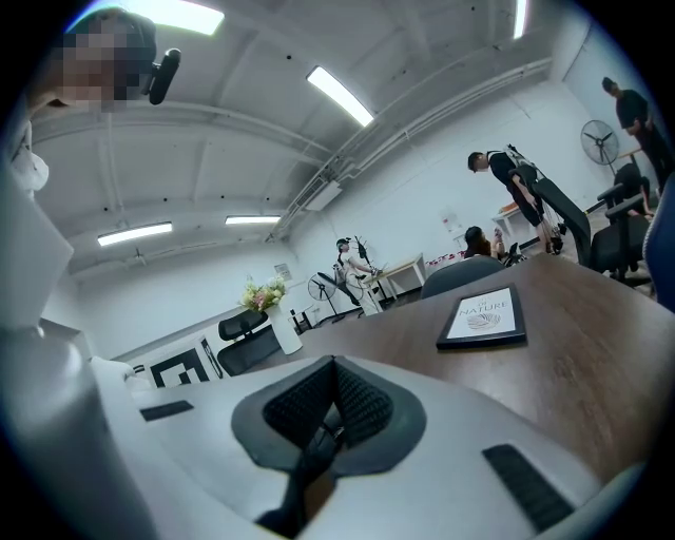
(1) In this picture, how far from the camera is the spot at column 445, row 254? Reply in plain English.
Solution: The estimated depth of the spot at column 445, row 254 from the camera is 251.7 centimeters.
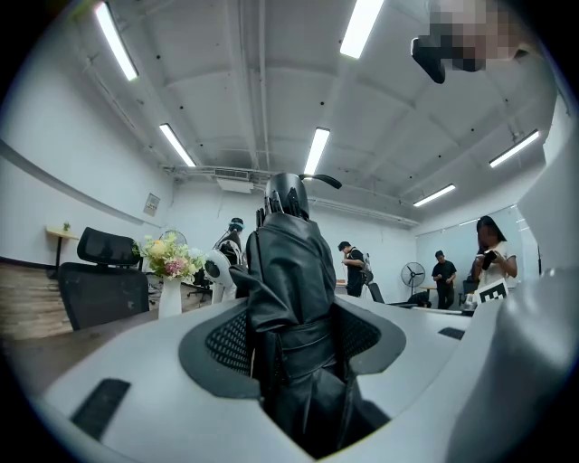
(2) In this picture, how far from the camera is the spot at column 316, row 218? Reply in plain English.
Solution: The estimated depth of the spot at column 316, row 218 from the camera is 358.9 centimeters.
